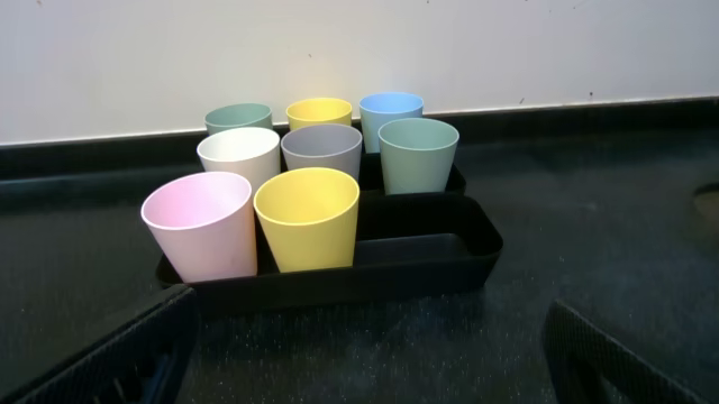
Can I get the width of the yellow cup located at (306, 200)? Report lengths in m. 0.064 meters.
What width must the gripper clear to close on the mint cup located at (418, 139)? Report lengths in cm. 6.7 centimeters.
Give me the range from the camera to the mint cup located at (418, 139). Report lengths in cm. 37.1 centimeters.
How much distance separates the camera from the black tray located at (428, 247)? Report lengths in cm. 33.4 centimeters.
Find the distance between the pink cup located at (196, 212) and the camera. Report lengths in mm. 287 millimeters.
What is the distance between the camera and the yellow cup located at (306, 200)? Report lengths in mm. 293 millimeters.
